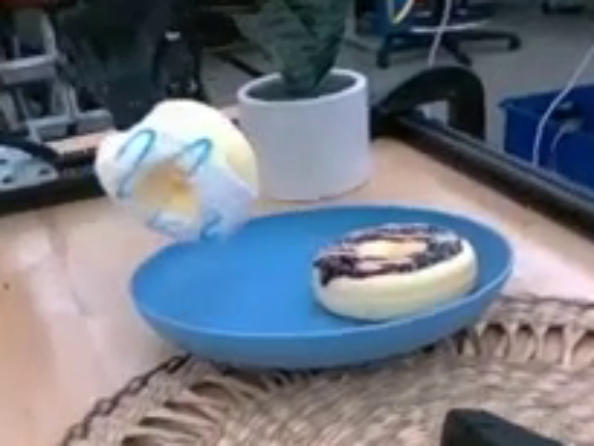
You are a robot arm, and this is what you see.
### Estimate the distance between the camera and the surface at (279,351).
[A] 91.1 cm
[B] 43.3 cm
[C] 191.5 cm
[B] 43.3 cm

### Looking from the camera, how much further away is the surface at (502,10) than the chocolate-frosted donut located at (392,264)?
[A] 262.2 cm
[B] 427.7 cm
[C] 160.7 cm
[B] 427.7 cm

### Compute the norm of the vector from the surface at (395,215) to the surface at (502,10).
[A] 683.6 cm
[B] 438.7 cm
[B] 438.7 cm

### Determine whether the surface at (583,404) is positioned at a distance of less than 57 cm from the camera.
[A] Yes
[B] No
[A] Yes

